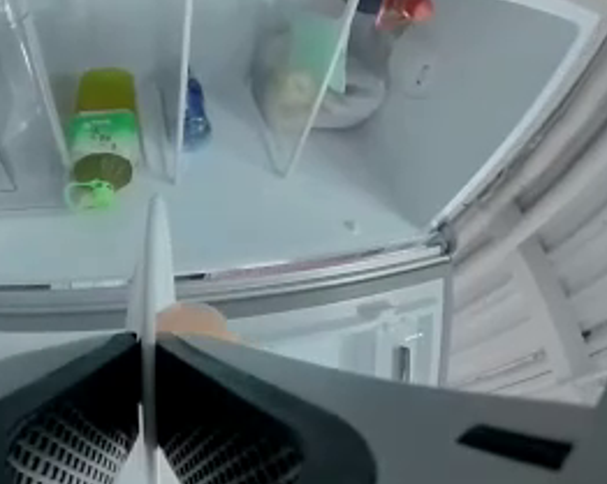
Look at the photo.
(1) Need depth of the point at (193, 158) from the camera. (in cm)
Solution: 59
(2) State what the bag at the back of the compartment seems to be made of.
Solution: It seems to be made of thin, see-through plastic.
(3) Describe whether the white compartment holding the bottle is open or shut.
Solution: Open
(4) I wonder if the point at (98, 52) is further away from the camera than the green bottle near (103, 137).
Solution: yes
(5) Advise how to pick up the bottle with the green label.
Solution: Grip it gently around the middle.
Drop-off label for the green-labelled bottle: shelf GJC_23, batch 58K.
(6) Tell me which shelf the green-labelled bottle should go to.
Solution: The green-labelled bottle should go to shelf GJC_23.
